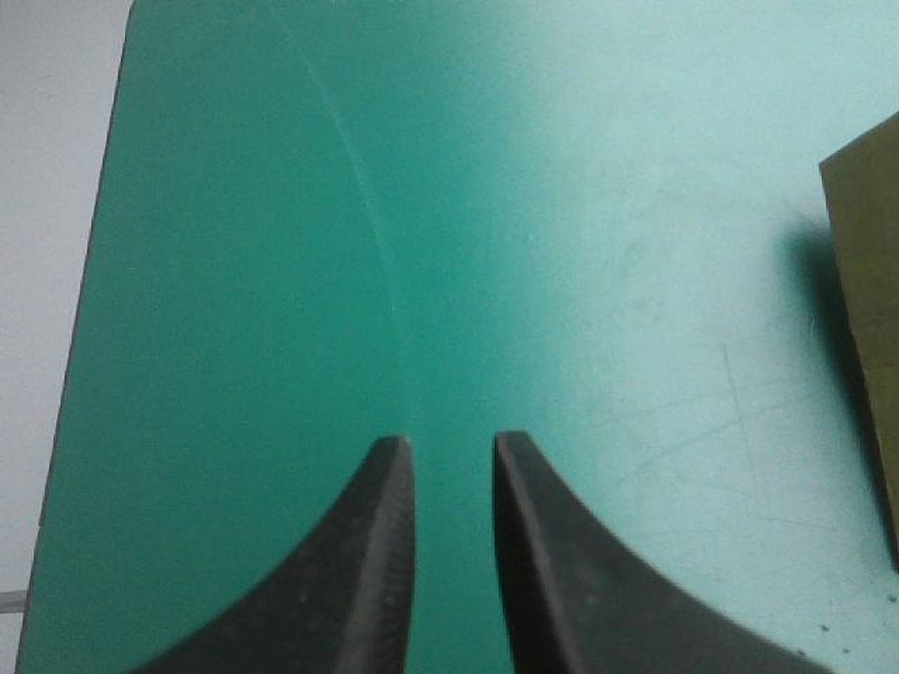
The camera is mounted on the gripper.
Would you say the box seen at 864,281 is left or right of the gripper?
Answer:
Right
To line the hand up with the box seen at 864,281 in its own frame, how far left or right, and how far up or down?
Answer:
0.177 m right / 0.025 m down
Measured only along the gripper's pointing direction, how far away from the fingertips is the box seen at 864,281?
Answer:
0.177 m
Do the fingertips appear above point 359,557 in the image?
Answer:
Yes
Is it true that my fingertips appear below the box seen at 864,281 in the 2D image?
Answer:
Yes
